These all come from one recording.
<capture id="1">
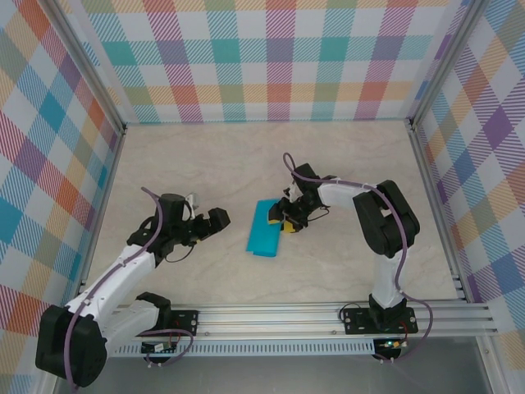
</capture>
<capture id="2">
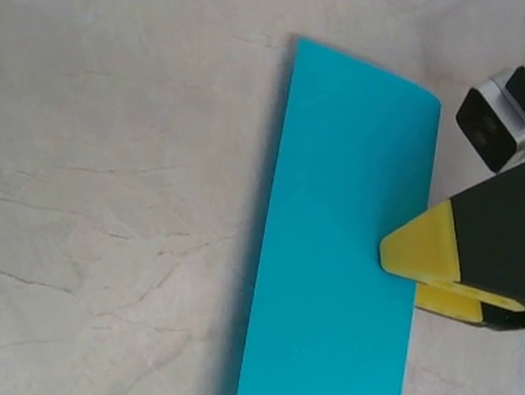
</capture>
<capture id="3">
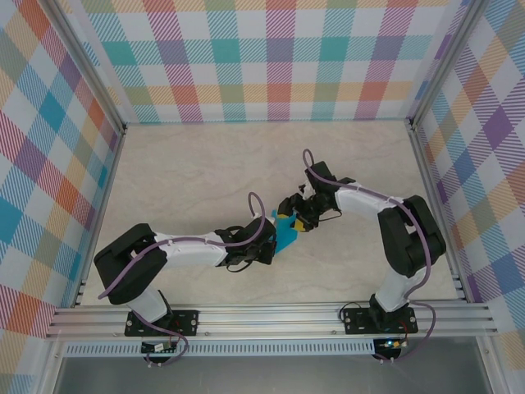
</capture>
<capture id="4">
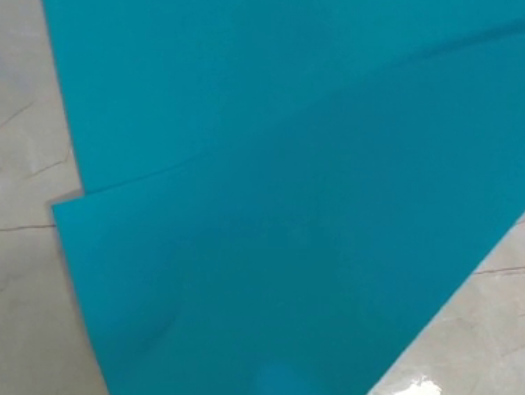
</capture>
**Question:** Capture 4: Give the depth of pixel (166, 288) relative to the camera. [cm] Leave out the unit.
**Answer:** 10.3

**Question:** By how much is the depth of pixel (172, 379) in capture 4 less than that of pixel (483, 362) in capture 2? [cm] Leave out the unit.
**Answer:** 28.6

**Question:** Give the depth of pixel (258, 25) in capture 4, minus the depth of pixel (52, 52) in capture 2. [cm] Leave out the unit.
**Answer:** -6.9

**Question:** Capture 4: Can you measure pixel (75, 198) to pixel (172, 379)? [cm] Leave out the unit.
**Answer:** 3.8

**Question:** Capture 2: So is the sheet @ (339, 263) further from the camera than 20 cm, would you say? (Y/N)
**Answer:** Y

